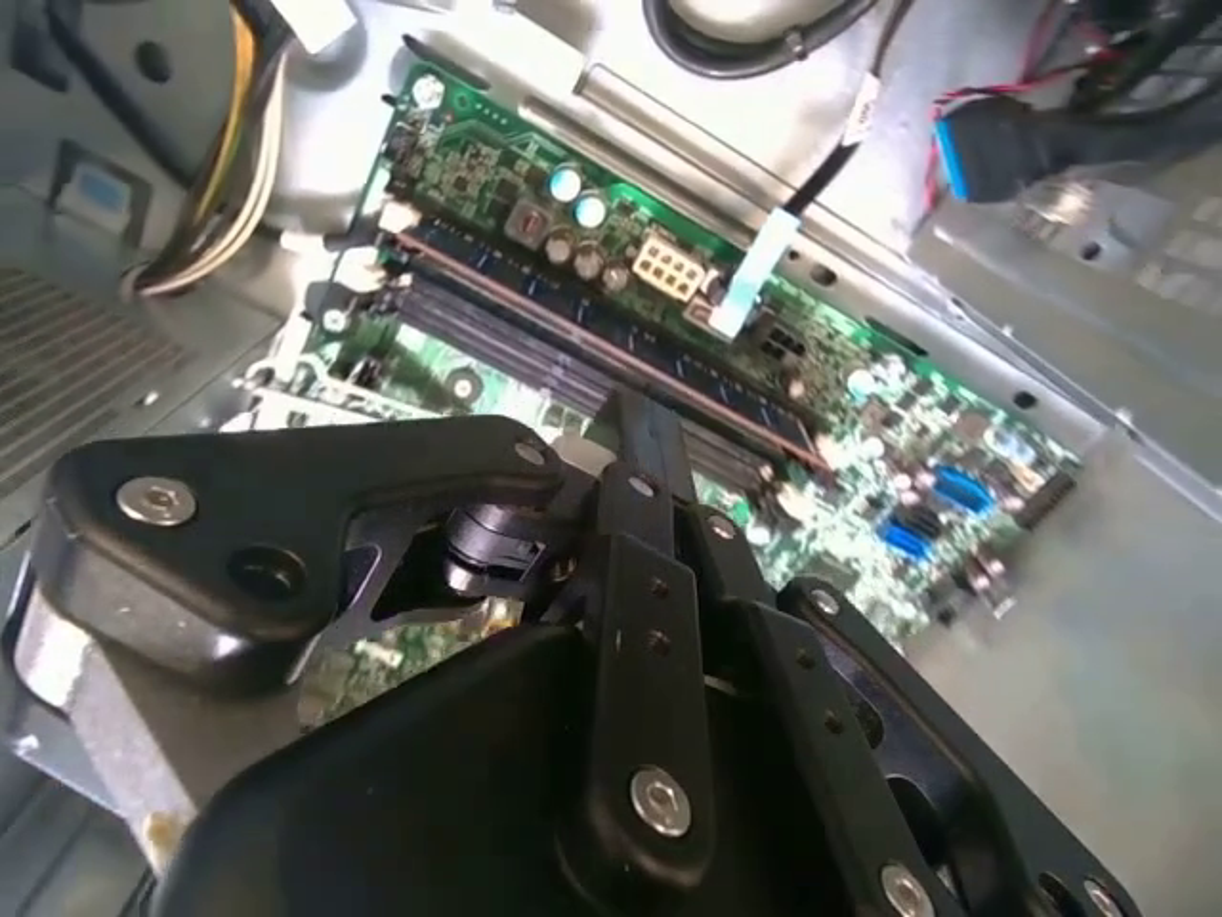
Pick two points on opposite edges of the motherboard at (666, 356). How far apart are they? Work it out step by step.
True span: about 23.6 cm
Edges: (373, 246), (1056, 503)
Span in the image = sqrt((1056 - 373)^2 + (503 - 246)^2) = 730 px
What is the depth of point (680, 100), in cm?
21.5
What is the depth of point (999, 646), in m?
0.255
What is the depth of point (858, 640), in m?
0.109
